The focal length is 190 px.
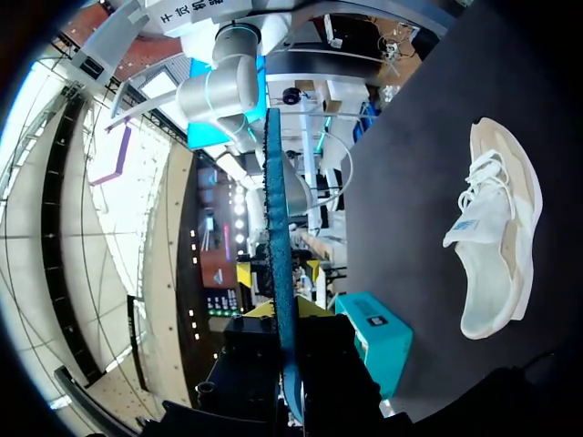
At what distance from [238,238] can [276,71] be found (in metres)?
5.621

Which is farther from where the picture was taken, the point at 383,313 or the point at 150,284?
the point at 150,284

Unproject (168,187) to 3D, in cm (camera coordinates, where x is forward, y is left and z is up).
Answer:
(504.3, 375.5, 111.9)

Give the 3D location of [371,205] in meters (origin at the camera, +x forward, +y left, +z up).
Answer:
(0.686, -0.311, 0.068)

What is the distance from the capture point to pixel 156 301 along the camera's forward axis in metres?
4.394

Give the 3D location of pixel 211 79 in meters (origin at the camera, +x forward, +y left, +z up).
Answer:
(0.291, 0.160, 0.295)

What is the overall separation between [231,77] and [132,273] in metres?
5.877

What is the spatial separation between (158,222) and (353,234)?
5687 millimetres

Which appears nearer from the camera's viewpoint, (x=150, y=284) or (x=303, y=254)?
(x=303, y=254)

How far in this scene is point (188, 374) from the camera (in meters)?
4.275

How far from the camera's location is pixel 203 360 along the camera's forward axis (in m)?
5.319

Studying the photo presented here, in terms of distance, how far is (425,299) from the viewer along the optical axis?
0.352 metres

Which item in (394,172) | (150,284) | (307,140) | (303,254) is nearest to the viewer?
(303,254)

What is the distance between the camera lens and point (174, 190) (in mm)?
5198

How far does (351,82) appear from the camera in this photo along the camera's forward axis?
1.541 m

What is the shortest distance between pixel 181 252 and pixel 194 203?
5.871 ft

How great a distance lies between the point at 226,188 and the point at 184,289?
3.689 metres

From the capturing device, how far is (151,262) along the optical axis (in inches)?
177.22

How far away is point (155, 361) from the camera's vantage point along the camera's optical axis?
3515 mm

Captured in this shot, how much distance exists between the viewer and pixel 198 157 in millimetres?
5941

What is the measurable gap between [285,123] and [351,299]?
425.4cm

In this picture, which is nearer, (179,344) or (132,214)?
(132,214)

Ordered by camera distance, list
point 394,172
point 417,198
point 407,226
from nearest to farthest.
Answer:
point 417,198 < point 407,226 < point 394,172
